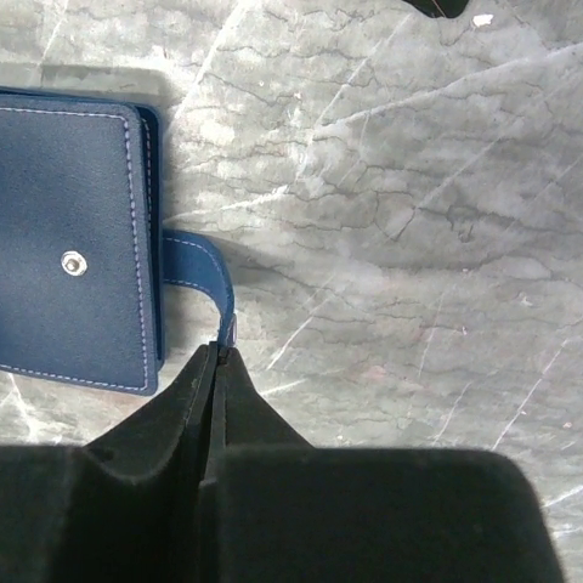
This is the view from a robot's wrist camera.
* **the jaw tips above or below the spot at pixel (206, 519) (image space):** above
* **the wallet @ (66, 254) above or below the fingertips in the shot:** above
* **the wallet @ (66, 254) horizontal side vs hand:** left
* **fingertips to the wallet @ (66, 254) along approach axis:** 3.8 centimeters
